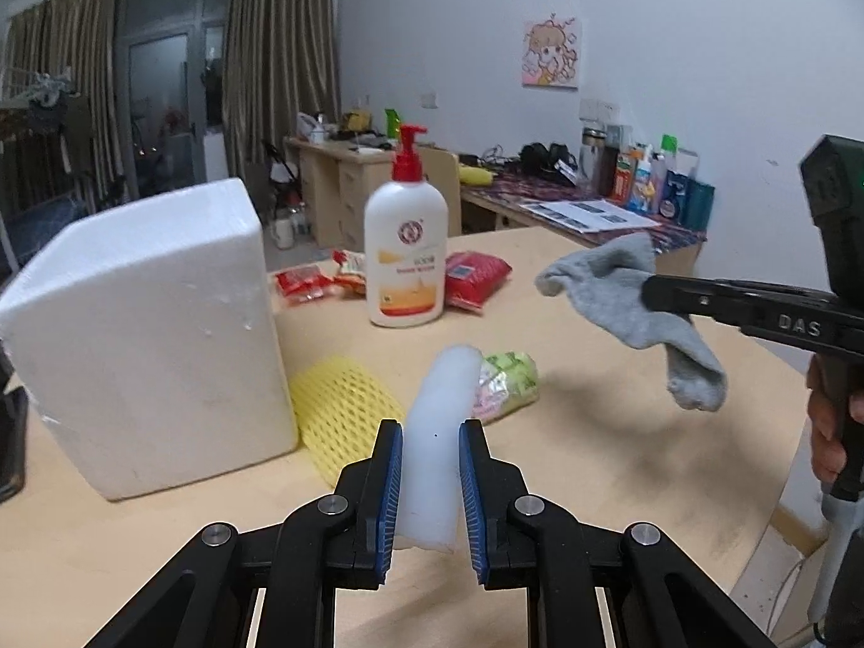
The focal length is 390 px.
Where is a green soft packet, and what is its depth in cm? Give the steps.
Position in the image: (506, 385)
Opposite edges: (505, 352), (505, 415)
Span in the image = 415 - 352 = 63 px
True span ≈ 5.0 cm
Depth = focal length * true span / span in the image = 390 * 5.0 / 63 = 31.0 cm
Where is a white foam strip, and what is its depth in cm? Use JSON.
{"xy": [439, 447], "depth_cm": 12.8}
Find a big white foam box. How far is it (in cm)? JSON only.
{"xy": [145, 334], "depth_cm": 15.9}
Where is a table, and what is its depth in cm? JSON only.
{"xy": [613, 459], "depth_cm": 25.6}
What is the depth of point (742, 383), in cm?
33.1
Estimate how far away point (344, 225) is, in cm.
199.7
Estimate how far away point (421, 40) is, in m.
1.808
